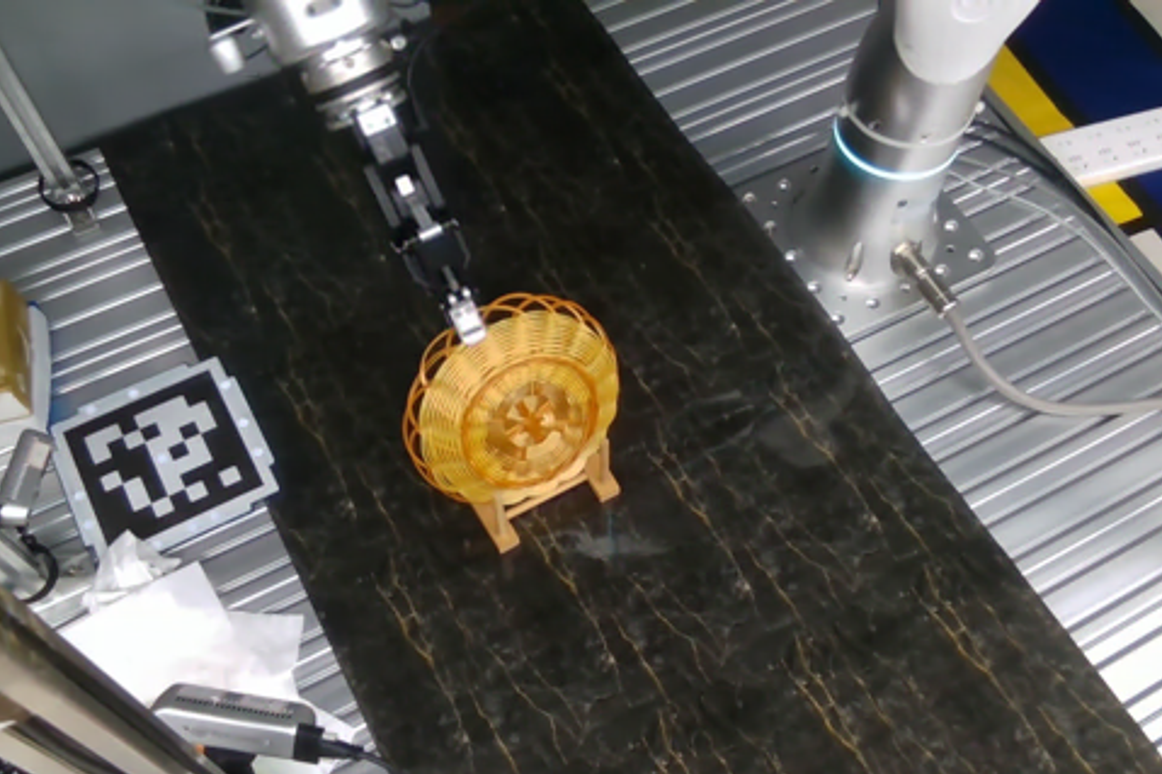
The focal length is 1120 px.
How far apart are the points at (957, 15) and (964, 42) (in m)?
0.03
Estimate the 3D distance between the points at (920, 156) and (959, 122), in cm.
4.5
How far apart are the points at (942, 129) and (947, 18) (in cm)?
13.8
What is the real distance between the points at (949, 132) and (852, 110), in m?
0.09
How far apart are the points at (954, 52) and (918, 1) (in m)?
0.07
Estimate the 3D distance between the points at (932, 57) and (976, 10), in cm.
5.6
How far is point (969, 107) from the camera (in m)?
1.01
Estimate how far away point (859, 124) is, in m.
1.05
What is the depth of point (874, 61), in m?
0.99
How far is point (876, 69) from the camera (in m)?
0.99
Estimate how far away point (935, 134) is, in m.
1.03
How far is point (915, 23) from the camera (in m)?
0.91
